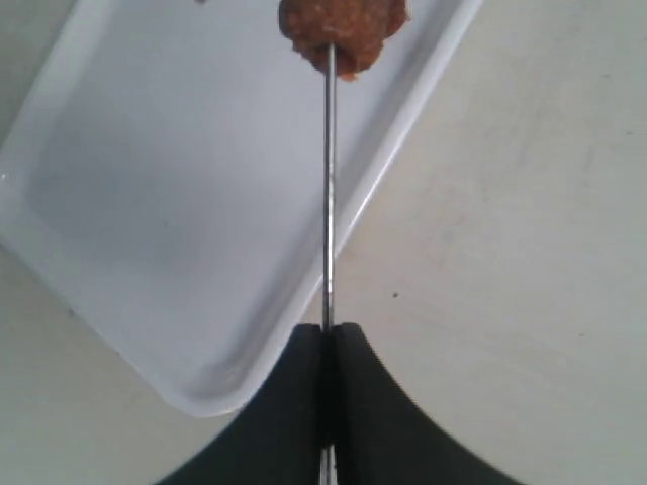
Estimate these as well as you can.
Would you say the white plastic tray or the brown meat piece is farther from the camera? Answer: white plastic tray
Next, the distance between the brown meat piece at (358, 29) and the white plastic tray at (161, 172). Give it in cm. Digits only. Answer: 16
